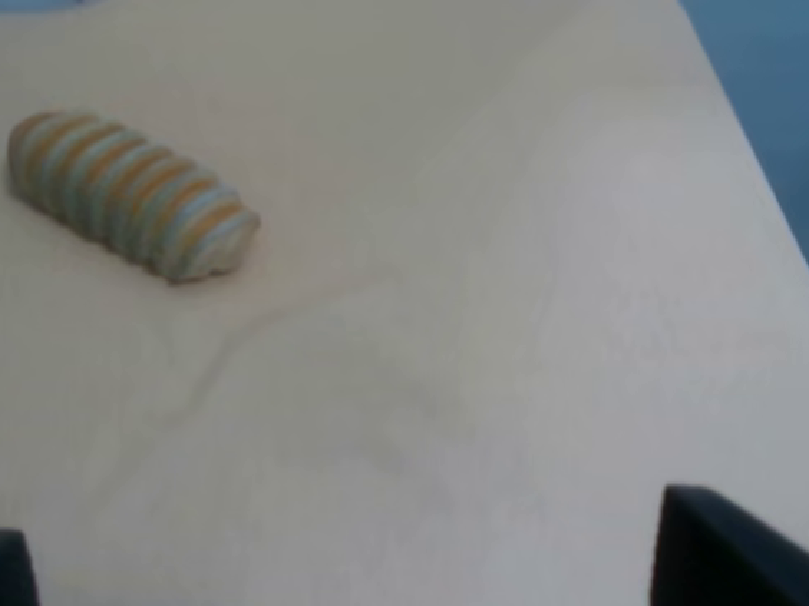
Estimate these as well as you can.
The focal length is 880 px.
### Figure out the length of the ridged orange-brown bread-like roll.
It comes to about 12.7 cm.

### What depth would a depth sensor at the camera report for the ridged orange-brown bread-like roll?
About 42.9 cm.

### Could you tell me whether the ridged orange-brown bread-like roll would fit into a gap 2.6 cm wide?
no

